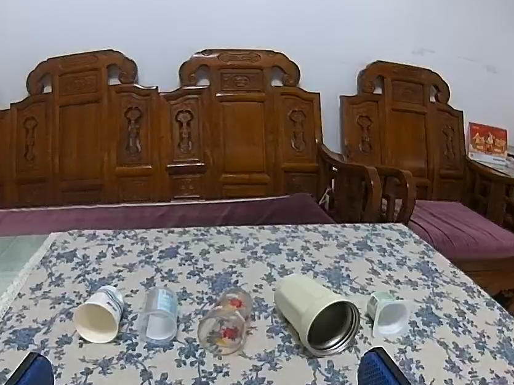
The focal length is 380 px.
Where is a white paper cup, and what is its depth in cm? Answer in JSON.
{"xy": [99, 316], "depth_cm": 54.5}
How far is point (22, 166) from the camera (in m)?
1.576
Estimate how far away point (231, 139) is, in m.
1.574
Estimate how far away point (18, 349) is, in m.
0.526
